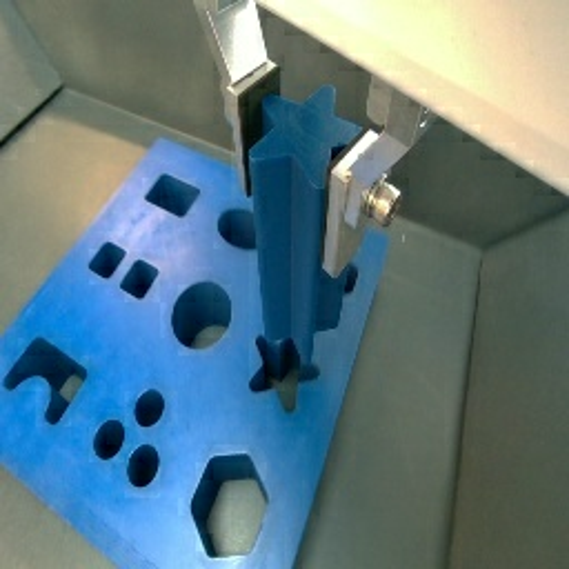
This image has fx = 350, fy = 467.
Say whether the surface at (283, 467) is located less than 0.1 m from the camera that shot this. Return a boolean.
false

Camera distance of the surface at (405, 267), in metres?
roughly 0.326 m

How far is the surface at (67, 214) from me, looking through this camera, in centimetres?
roughly 36.2 cm

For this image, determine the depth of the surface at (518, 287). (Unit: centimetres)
roughly 27.0 cm

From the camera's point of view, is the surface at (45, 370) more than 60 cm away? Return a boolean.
false

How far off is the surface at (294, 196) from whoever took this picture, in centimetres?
roughly 12.4 cm

